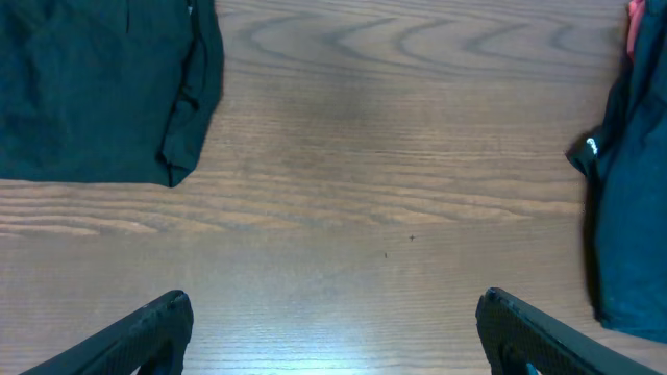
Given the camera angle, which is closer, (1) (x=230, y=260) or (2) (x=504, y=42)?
(1) (x=230, y=260)

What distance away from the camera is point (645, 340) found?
406mm

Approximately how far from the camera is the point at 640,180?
16.08 inches

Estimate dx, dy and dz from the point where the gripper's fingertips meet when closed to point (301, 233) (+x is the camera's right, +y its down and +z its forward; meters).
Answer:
(-0.038, 0.019, 0.294)

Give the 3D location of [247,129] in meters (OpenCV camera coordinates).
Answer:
(-0.107, -0.071, 0.410)

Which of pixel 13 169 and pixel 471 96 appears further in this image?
pixel 471 96

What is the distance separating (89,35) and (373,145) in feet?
1.144

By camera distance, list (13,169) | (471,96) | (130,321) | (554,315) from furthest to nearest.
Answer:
(471,96) > (554,315) > (13,169) > (130,321)

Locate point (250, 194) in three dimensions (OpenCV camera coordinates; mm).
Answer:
(-99, 7, 393)

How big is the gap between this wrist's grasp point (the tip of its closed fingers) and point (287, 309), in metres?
0.296

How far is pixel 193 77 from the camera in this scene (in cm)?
39.0

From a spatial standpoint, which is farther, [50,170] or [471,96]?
[471,96]

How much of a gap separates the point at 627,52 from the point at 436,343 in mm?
500

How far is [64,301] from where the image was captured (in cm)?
34.6

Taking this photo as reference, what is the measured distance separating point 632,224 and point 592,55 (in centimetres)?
26.0

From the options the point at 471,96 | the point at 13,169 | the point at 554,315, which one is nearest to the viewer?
the point at 13,169

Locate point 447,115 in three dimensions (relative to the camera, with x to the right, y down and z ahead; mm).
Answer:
(147, -96, 446)

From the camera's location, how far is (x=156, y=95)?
0.364 m

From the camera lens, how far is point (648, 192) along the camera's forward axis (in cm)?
40.7

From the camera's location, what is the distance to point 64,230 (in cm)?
36.1

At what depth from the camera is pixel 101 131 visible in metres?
0.355

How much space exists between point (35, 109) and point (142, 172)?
13.5 centimetres

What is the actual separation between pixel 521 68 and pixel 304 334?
1.499ft

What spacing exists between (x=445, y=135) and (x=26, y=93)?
481 millimetres

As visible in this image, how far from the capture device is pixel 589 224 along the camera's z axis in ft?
1.420

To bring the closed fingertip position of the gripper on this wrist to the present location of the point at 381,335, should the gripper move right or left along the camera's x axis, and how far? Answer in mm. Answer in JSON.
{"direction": "right", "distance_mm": 52}

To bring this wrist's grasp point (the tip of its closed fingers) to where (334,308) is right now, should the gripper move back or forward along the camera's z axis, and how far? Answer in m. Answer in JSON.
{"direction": "forward", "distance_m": 0.280}
